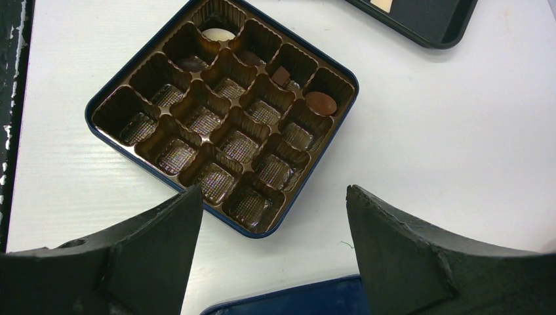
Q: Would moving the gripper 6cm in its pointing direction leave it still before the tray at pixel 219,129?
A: yes
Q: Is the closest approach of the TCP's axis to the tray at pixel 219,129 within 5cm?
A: no
